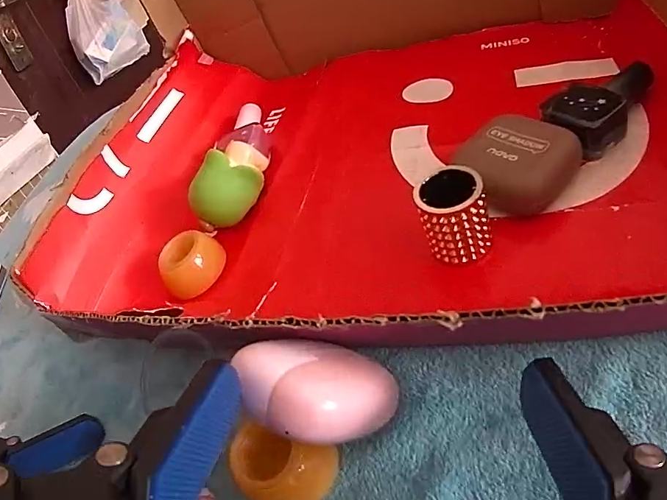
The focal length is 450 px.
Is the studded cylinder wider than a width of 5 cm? No.
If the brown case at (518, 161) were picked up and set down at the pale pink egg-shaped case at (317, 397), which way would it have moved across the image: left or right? Left.
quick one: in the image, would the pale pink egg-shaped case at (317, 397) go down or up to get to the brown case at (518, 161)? Up.
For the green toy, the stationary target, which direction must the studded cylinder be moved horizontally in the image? Left.
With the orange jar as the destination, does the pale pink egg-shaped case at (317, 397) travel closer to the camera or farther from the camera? Farther.
